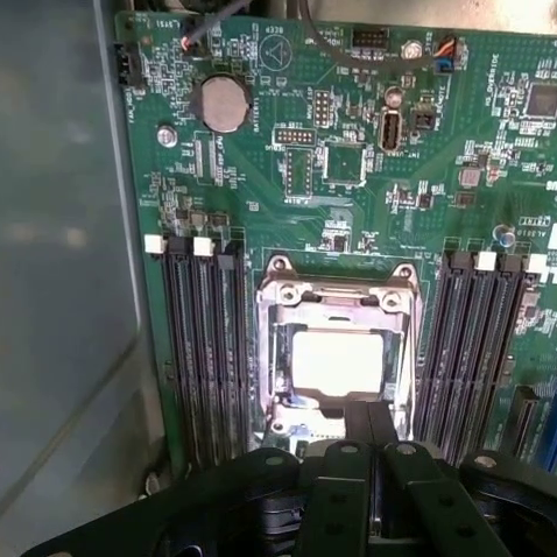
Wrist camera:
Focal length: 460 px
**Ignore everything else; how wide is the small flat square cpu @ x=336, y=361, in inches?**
1.7 in

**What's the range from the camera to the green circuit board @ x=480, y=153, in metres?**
0.180 m

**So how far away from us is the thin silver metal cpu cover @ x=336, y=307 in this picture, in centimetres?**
20.5 cm

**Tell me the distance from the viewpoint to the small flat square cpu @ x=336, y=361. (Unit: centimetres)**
21.5 cm

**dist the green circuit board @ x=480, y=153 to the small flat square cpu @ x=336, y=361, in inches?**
4.3 in

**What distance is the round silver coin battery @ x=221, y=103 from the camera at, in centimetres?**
17.3 cm

